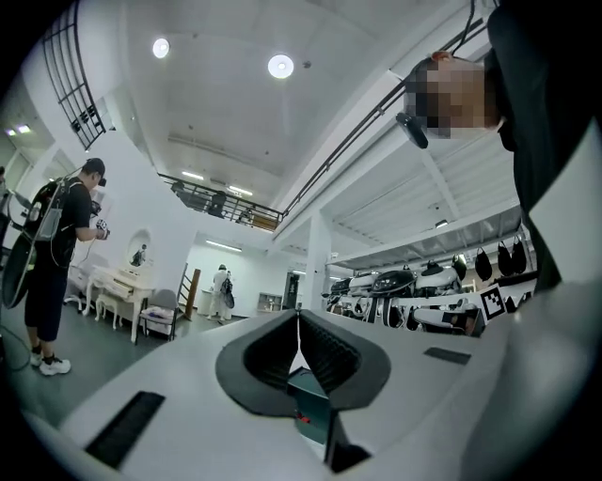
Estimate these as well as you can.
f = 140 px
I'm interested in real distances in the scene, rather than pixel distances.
Euclidean the point at 386,257–the point at 374,319: 64 centimetres.
far object the point at 324,166 vs the point at 386,257: The point at 324,166.
closer: the point at 209,258 or the point at 374,319: The point at 374,319.
nearer of the point at 299,224 and the point at 287,259: The point at 299,224.
